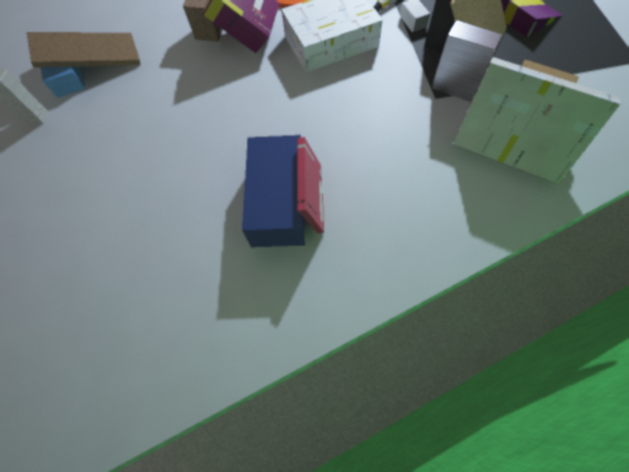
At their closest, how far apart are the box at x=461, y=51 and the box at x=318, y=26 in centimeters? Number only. 11.5
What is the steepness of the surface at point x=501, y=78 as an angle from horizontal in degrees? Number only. 67
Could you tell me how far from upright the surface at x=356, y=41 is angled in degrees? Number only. 0
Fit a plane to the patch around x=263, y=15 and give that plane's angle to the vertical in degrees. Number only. 49
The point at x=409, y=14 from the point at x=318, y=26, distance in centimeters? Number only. 16.6
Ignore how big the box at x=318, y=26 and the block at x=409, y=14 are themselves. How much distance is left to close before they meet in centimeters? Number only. 6.6
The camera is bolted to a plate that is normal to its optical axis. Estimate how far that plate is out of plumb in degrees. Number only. 66
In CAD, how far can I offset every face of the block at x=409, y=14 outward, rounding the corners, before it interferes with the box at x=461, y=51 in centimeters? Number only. 10.6
